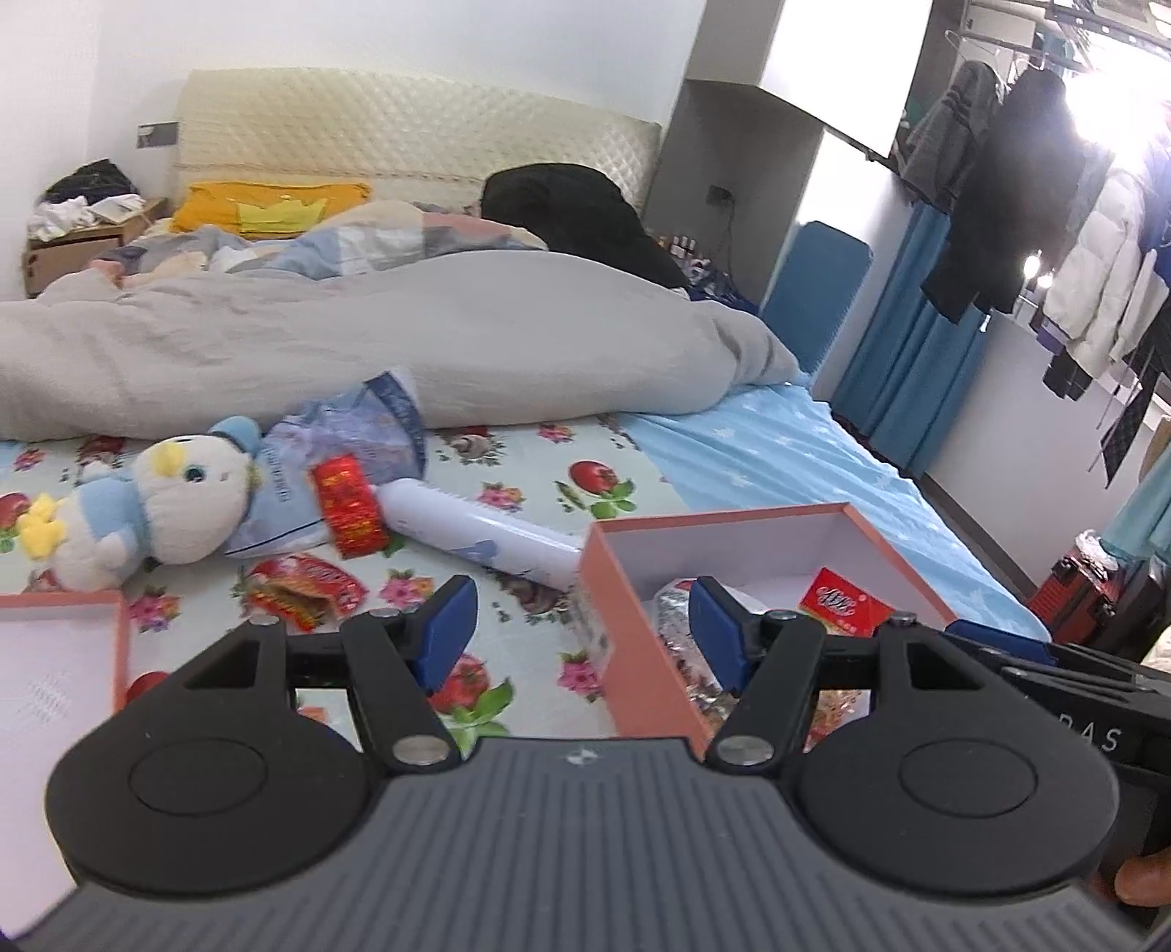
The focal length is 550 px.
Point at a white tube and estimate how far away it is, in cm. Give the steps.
Location: (482, 532)
Opposite edges: (467, 560), (486, 506)
Size in the image = √((486 - 467)² + (560 - 506)²) = 57 px
Physical size ≈ 5.7 cm
Distance from the camera = focal length × physical size / size in the image = 550 × 5.7 / 57 = 55.0 cm
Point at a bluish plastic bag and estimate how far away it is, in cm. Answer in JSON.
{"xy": [350, 440], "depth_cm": 52.7}
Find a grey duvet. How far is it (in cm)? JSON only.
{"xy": [365, 345], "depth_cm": 69.5}
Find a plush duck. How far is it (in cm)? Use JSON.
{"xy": [138, 506], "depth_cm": 36.0}
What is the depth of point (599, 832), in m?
0.047
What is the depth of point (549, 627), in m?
0.503
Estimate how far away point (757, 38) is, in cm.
139.2
